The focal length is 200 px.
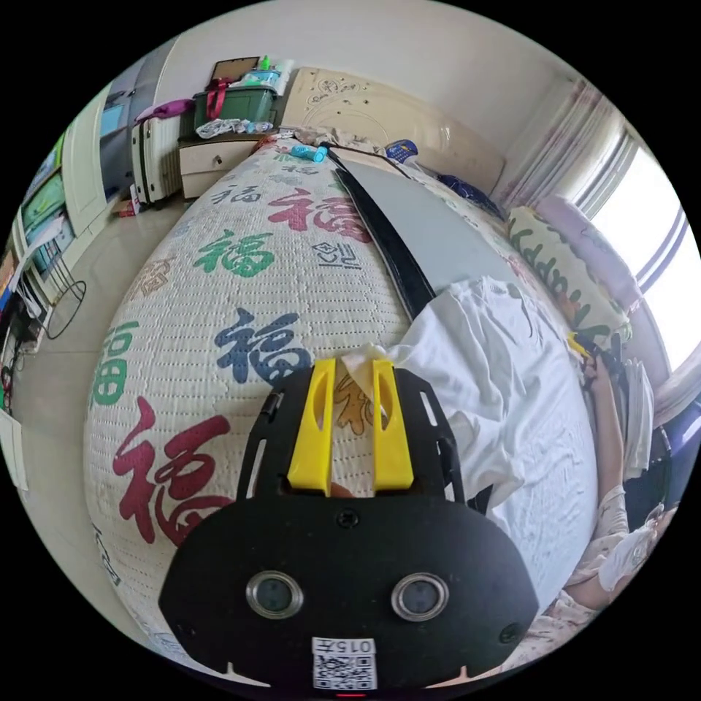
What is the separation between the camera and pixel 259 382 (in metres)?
0.22

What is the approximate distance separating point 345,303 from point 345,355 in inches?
3.79

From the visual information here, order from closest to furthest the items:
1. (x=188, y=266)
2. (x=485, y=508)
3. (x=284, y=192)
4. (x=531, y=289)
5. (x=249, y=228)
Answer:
(x=485, y=508)
(x=188, y=266)
(x=249, y=228)
(x=284, y=192)
(x=531, y=289)

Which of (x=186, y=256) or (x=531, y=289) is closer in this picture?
(x=186, y=256)

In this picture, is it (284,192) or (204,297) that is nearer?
(204,297)

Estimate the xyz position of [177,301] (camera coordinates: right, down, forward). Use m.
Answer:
(-0.267, -0.083, 0.233)

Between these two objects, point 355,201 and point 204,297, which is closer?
point 204,297

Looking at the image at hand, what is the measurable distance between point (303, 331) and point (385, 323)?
0.13m

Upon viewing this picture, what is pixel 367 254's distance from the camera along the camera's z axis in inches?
16.07

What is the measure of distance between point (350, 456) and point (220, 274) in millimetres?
335

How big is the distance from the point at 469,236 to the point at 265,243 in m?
0.88

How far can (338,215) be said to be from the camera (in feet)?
1.56

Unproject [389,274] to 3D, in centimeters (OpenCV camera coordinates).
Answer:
(7.1, -16.7, 38.9)

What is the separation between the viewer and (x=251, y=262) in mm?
311

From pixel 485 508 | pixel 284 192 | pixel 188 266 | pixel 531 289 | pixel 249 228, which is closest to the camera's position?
pixel 485 508

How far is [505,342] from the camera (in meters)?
0.35

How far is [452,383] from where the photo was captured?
0.27 metres

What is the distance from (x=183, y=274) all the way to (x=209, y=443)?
0.28m

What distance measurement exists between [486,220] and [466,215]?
0.63 m

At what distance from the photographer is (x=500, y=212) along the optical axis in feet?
6.41

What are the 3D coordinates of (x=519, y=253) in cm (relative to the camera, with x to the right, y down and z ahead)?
(140.7, -88.6, 126.7)

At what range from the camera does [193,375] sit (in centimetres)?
19.8

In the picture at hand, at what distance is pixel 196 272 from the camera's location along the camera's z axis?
0.879 feet
